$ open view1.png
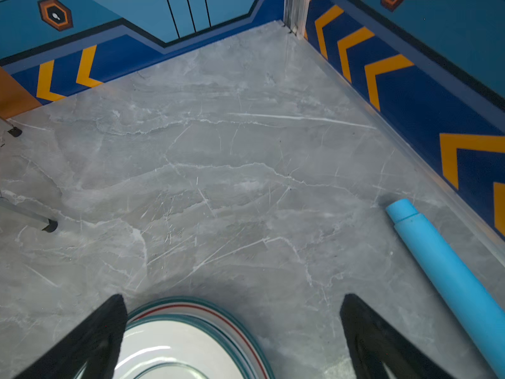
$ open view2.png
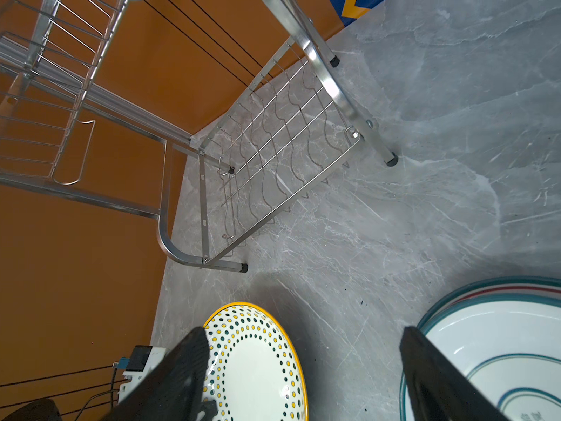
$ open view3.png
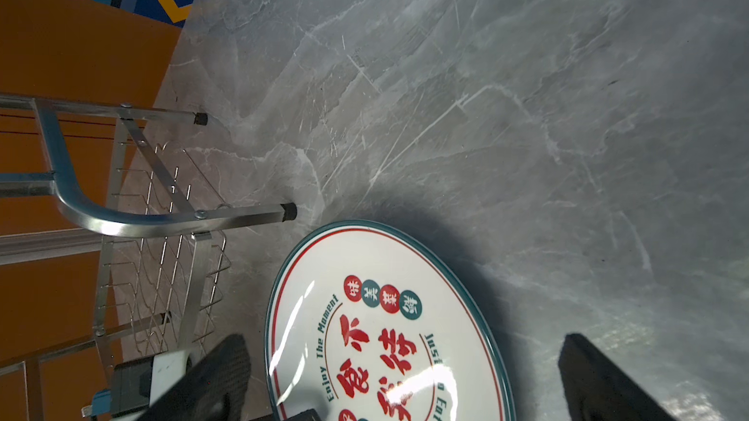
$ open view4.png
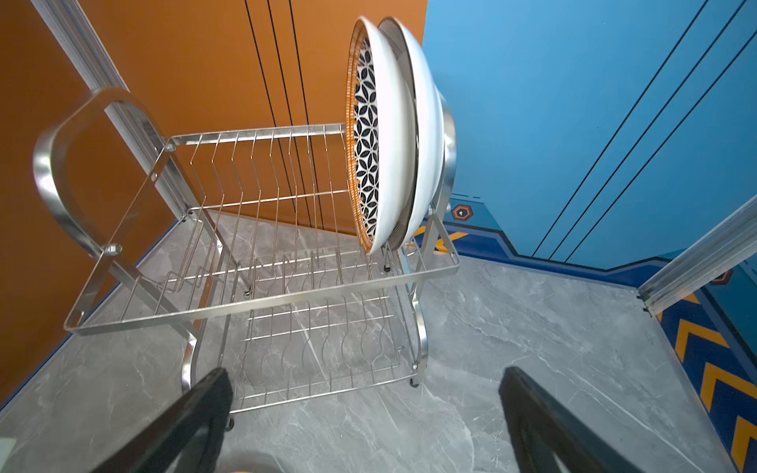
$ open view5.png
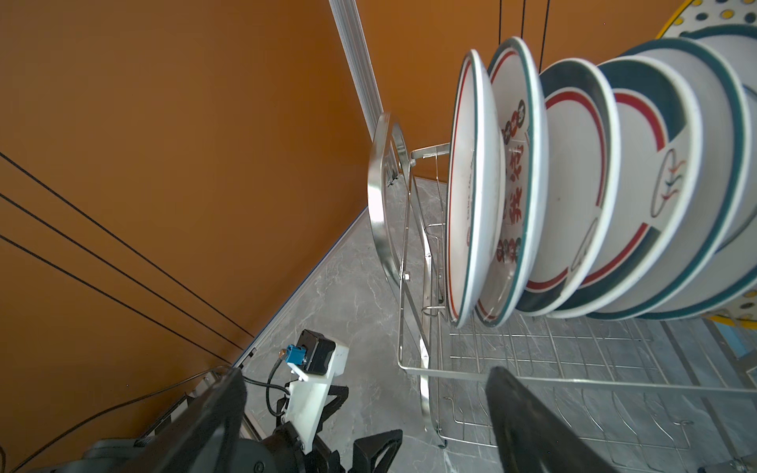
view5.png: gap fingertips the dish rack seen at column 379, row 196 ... 13.2 cm
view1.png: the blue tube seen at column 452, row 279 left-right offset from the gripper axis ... right: 20.5 cm
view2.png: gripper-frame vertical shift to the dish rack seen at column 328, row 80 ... up: 8.4 cm
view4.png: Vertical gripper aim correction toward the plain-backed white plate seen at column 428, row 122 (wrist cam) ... up
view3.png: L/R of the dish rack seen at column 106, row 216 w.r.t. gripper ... left
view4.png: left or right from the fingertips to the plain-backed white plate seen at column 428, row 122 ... right
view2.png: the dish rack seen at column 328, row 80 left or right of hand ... right
